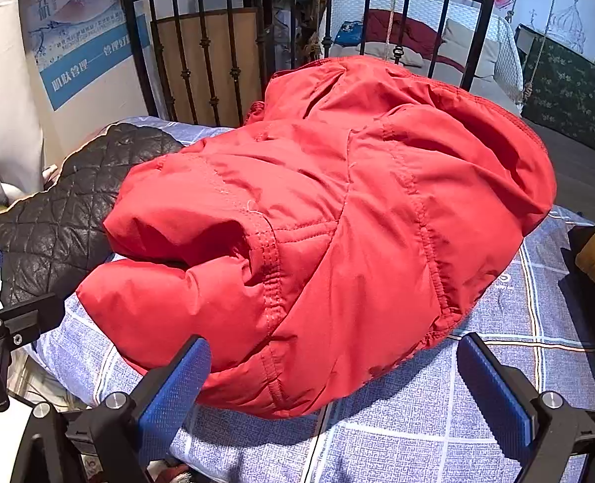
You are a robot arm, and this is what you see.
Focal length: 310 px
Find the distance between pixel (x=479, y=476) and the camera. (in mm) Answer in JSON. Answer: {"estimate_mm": 199}
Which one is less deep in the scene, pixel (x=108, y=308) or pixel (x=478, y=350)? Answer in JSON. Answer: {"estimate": "pixel (x=478, y=350)"}
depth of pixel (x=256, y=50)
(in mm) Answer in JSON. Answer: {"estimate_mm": 874}
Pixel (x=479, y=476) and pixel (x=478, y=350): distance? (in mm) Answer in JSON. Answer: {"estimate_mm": 256}
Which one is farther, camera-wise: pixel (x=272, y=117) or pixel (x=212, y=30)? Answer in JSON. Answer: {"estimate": "pixel (x=212, y=30)"}
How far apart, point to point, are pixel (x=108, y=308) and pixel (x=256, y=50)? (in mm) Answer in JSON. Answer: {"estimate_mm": 1003}
